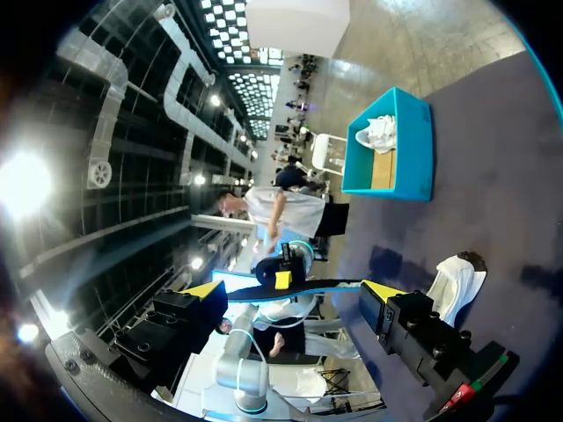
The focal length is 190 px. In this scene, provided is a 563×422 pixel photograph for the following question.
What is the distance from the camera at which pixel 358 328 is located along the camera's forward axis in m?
0.663

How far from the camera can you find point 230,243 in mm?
6559

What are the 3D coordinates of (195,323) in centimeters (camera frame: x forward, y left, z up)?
(7.2, 4.9, -5.4)

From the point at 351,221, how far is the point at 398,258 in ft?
1.436

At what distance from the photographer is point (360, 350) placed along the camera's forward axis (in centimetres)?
59.1

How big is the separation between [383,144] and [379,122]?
0.081 m

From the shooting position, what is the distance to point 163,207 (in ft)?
14.163

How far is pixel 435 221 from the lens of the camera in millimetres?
376

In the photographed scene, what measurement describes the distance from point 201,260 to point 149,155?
13.990 ft

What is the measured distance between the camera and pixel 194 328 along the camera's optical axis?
0.070 meters

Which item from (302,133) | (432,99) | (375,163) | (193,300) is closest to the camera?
(193,300)

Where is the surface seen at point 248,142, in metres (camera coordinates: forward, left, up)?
(6.813, 1.810, 2.917)

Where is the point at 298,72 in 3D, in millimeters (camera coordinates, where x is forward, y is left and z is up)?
(5586, -179, 5559)

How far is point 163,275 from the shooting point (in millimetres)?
4037

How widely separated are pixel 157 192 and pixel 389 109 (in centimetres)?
532.2

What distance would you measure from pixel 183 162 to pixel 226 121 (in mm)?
2956

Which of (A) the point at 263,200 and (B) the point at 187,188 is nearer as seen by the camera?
(A) the point at 263,200

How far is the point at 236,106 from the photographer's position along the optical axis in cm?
640.0

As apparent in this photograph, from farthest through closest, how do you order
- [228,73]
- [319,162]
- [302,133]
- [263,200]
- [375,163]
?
[228,73], [302,133], [319,162], [263,200], [375,163]

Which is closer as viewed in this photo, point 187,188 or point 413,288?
point 413,288

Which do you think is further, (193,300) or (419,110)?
(419,110)

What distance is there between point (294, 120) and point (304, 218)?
5.943 m

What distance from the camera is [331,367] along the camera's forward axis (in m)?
2.317
